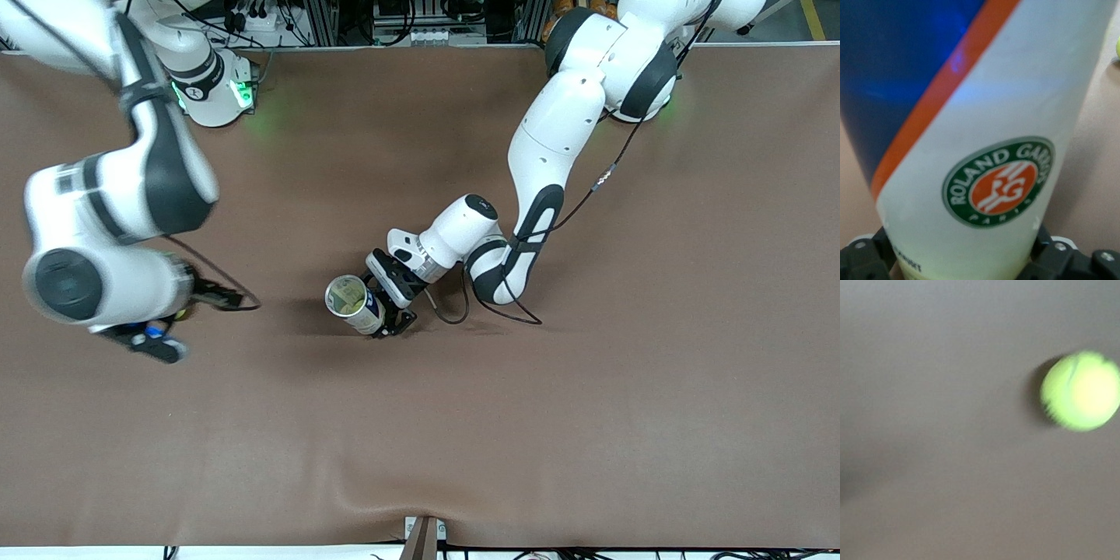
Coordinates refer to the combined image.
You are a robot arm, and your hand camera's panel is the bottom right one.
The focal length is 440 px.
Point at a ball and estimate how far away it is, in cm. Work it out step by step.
Location: (1081, 390)
Endpoints: (1057, 423), (1107, 358)
Size in the image = sqrt((1107 - 1057)^2 + (423 - 358)^2) = 82 px
True size: about 6.9 cm
Depth = focal length * true size / size in the image = 440 * 6.9 / 82 = 37.0 cm
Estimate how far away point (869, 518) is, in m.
0.437
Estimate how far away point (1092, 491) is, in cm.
47.7
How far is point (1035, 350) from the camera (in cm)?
40.3
